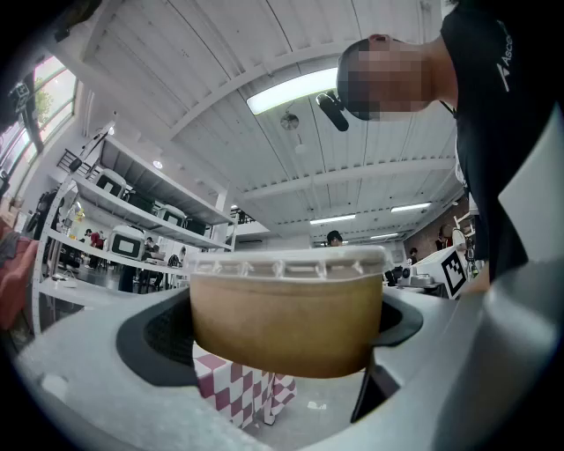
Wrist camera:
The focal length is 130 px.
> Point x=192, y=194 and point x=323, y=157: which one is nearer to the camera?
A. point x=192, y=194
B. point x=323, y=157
A.
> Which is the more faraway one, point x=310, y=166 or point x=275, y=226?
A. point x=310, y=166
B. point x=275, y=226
B.
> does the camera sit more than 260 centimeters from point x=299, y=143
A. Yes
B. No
B.
